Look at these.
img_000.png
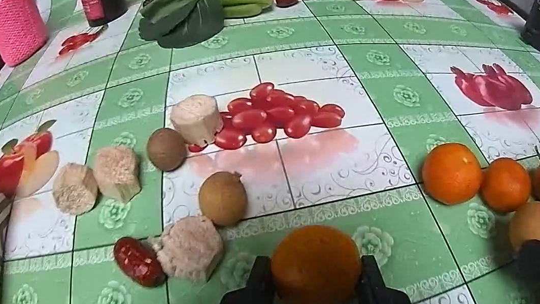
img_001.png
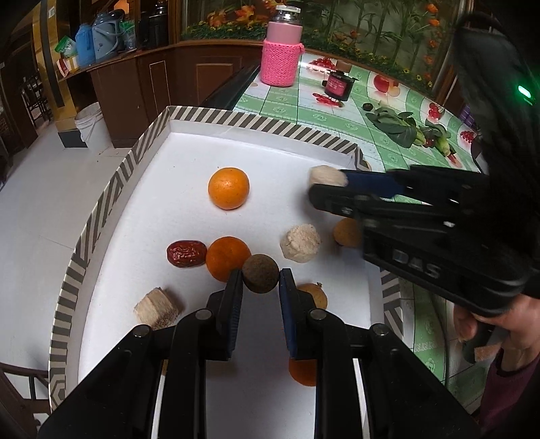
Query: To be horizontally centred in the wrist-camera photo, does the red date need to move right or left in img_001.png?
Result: Right.
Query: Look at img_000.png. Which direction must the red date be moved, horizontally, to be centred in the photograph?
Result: Right.
